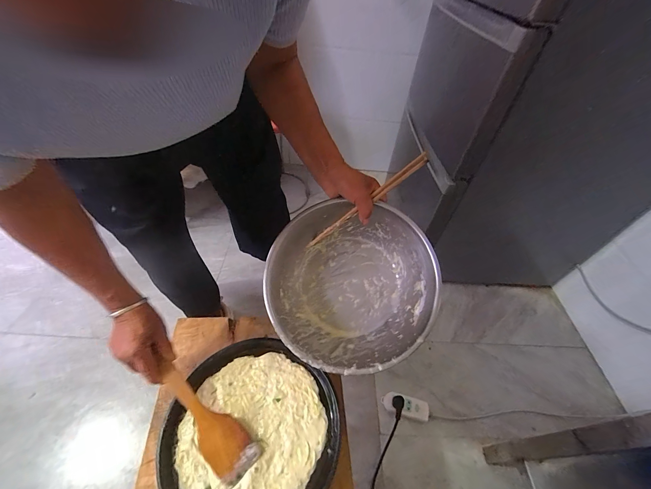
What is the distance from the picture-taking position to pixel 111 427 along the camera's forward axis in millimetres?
738

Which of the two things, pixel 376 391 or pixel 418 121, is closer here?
pixel 376 391

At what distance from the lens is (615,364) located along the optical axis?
1022 mm

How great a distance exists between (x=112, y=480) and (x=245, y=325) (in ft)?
1.760

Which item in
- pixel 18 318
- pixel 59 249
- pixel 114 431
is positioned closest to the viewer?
pixel 59 249

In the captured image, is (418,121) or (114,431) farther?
(418,121)

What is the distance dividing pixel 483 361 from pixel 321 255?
31.92 inches

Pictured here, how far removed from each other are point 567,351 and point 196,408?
121.1 centimetres

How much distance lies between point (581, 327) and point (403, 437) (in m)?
0.924

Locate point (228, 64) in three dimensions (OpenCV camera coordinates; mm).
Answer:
(-101, -189, 287)

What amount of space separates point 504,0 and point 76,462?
1580mm

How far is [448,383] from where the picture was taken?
875mm

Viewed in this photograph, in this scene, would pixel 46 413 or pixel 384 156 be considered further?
pixel 384 156

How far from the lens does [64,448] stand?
27.47 inches

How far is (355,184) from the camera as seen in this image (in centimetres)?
42.9

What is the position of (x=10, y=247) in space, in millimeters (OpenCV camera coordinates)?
(-1169, 12, 1014)

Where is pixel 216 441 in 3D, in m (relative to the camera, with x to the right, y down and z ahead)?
(-0.168, 0.304, 0.421)

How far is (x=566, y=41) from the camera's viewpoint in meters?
0.468

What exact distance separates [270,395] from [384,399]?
49.2 centimetres

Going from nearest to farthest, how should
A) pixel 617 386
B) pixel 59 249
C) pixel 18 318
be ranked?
pixel 59 249, pixel 18 318, pixel 617 386

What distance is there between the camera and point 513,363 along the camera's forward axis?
960 mm

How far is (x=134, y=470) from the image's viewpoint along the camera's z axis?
696mm

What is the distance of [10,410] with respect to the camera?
73.0 cm
